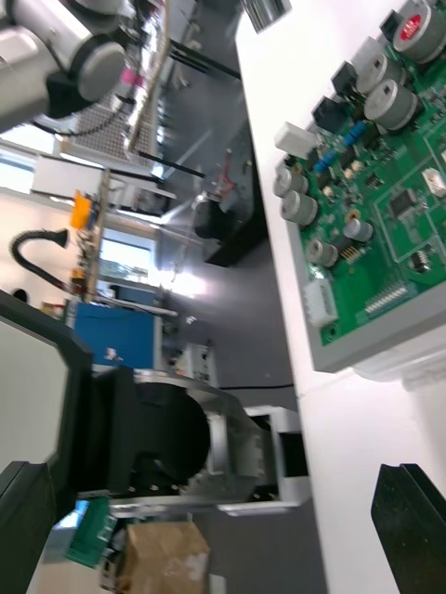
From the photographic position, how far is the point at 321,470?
1.235 ft

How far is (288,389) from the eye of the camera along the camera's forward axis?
4.951ft

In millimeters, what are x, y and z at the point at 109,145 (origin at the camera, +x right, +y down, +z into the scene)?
(-1155, -1629, 3864)

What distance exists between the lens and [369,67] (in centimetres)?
17.7

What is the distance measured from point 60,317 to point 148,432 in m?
2.34

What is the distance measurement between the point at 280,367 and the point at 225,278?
80.7cm

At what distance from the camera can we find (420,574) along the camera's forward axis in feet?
0.26

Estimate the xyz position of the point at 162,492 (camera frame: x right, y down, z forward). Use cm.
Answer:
(-6.5, 22.8, 42.5)

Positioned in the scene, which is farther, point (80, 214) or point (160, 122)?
point (160, 122)

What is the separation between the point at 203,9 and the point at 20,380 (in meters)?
4.50

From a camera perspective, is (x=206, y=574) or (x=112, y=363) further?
(x=112, y=363)

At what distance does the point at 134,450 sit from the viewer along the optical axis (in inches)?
15.12

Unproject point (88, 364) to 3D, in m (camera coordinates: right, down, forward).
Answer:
(-0.135, 0.069, 0.380)

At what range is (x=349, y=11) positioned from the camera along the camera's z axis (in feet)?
1.63

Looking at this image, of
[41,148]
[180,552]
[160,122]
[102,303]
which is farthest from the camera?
[160,122]

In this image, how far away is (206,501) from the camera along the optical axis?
0.47m

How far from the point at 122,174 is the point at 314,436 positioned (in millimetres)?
3848

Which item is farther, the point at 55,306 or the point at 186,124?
the point at 186,124

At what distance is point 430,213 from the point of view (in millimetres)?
151

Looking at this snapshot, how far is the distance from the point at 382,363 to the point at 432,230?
0.295 feet

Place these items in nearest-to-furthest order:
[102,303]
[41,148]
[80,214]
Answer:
[102,303] → [80,214] → [41,148]

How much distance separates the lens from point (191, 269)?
2.79 metres

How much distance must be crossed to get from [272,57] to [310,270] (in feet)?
2.08
